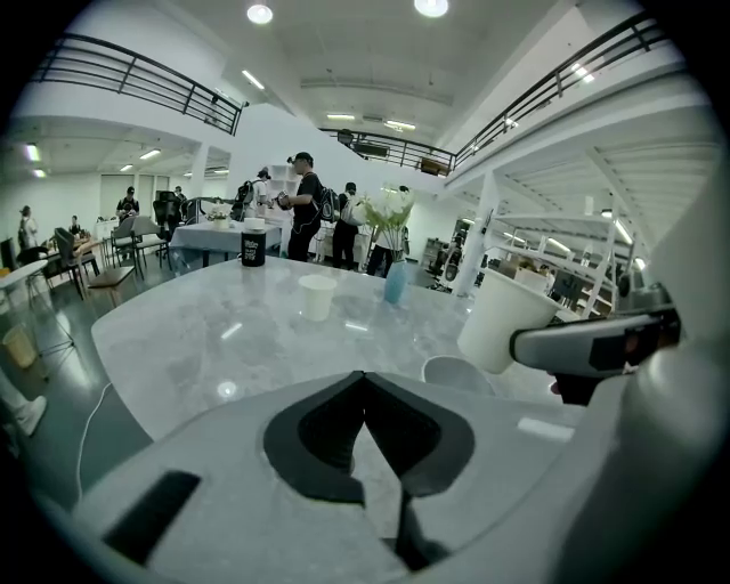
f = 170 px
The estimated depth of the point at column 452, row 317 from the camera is 47.4 centimeters.
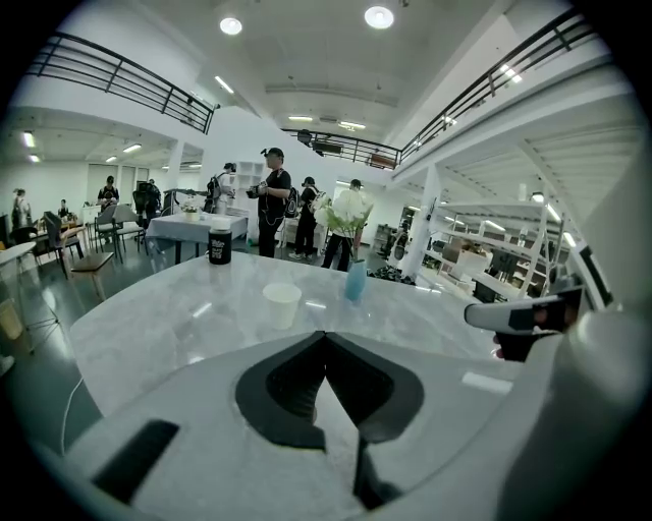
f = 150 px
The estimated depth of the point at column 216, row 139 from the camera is 281.0 centimeters.
